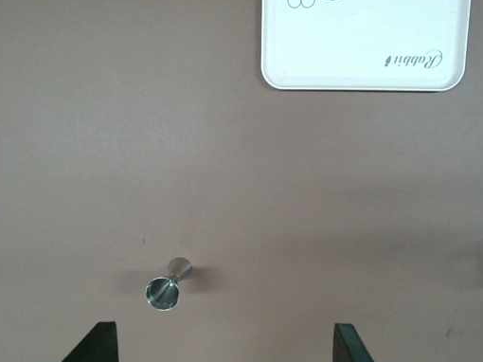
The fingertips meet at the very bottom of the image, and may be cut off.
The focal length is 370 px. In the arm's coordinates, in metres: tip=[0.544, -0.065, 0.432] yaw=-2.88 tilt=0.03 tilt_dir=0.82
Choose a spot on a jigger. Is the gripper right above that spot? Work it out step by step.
Jigger: at (162, 290)
Going straight down, the gripper lands at: (248, 217)
Offset right in the image ≈ -0.120 m
Offset up in the image ≈ -0.089 m
Image right, in the arm's axes = (cos(yaw), sin(yaw)) = (cos(-2.88), sin(-2.88)) = (-0.966, -0.259)
Image up, in the arm's axes = (-sin(yaw), cos(yaw)) = (0.259, -0.966)
Move = offset right * image right + offset up * image up = -0.120 * (-0.966, -0.259) + (-0.089) * (0.259, -0.966) = (0.093, 0.117) m
Target = tip + move = (0.544, -0.065) + (0.093, 0.117) = (0.637, 0.052) m
Distance to move = sqrt(0.093^2 + 0.117^2) = 0.149 m
Lined up (within 0.02 m)? 0.149 >= 0.02, so no
